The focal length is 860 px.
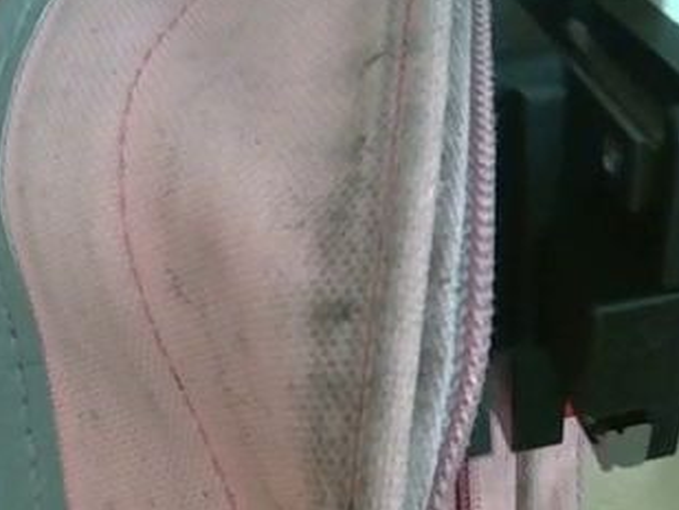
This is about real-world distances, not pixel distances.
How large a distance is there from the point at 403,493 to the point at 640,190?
37 mm

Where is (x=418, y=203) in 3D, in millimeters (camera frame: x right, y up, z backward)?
(7, 5, -80)

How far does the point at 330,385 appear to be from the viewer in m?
0.081

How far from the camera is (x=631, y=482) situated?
0.363m

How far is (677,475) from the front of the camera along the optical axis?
378mm

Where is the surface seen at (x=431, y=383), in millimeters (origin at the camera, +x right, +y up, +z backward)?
(8, -12, -77)

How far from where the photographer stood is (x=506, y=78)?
94 millimetres

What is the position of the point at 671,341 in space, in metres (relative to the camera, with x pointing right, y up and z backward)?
(0.037, -0.010, -0.094)

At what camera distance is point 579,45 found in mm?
99

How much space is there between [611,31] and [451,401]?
0.047m

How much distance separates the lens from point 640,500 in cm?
36.2

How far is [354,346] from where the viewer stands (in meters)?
0.080

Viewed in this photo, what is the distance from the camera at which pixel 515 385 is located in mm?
106

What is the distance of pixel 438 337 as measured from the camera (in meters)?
0.078
